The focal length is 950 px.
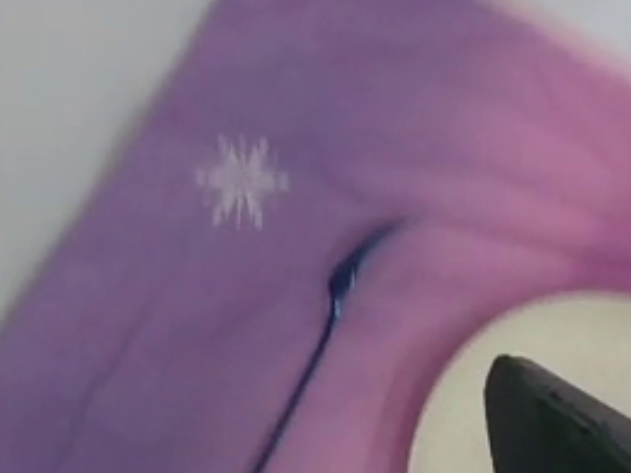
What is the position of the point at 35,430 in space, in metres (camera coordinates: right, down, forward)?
(-0.116, 0.080, 0.380)

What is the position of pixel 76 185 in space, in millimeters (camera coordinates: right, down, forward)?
(-108, -23, 418)

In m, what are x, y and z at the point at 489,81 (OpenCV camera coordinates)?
(0.087, -0.079, 0.496)

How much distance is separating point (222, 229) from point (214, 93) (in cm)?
6.8

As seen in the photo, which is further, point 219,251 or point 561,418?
point 219,251

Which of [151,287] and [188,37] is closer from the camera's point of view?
[151,287]

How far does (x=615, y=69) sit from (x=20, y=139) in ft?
1.02

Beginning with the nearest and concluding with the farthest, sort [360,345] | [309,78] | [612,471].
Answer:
[612,471] → [360,345] → [309,78]

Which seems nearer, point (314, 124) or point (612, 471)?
point (612, 471)

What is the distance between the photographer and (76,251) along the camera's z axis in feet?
1.34

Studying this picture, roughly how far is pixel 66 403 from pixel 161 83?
0.16 meters

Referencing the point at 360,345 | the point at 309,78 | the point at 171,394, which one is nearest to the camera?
the point at 171,394

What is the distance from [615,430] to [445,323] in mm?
333

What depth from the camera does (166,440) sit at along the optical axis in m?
0.39

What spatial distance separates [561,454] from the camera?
0.393 feet

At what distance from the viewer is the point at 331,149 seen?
1.503 feet

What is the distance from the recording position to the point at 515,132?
19.31 inches

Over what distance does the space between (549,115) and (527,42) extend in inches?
1.63

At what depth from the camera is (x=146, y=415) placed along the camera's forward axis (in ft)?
1.29

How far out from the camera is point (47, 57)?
43.3 cm

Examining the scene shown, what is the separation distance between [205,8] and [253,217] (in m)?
0.11

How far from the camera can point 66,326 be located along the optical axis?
39.7cm

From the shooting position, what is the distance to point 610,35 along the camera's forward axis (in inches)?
20.77
